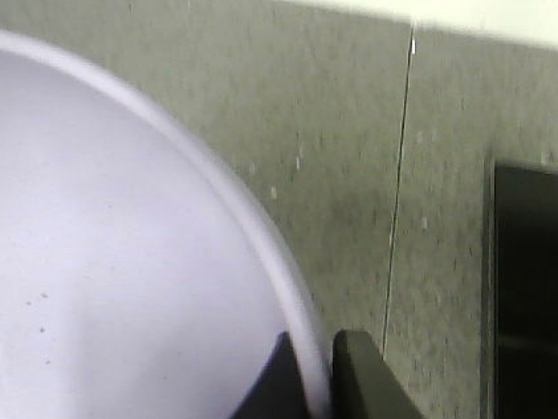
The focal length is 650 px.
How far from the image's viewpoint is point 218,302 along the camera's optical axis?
13.6cm

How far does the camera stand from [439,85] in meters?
0.453

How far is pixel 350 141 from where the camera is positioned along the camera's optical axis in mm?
427

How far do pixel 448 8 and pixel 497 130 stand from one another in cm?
10.0

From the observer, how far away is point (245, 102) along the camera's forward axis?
1.443ft

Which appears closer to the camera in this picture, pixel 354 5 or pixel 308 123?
pixel 308 123

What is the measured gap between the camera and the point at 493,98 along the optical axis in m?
0.448

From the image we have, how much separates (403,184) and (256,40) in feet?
0.493

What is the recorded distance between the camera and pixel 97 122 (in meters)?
0.133

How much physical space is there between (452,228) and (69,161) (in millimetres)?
299

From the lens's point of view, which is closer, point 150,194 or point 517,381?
point 150,194

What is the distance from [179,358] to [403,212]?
281mm

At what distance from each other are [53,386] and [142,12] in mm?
371

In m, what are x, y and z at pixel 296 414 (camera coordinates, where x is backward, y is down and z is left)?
(-0.086, 0.027, -0.002)

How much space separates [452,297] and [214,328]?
26.6 centimetres

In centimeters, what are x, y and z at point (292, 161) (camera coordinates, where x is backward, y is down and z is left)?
(-41.9, -3.1, -0.9)

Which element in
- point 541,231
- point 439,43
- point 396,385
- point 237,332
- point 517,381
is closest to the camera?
point 396,385

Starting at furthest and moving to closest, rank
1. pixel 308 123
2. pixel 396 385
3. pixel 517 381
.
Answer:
pixel 308 123 > pixel 517 381 > pixel 396 385

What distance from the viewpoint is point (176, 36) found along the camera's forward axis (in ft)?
1.517

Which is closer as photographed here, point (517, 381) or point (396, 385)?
point (396, 385)

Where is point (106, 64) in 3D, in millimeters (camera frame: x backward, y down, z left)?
(-450, -98, 115)

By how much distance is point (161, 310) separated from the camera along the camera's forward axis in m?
0.142

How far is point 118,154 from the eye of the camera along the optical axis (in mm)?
136
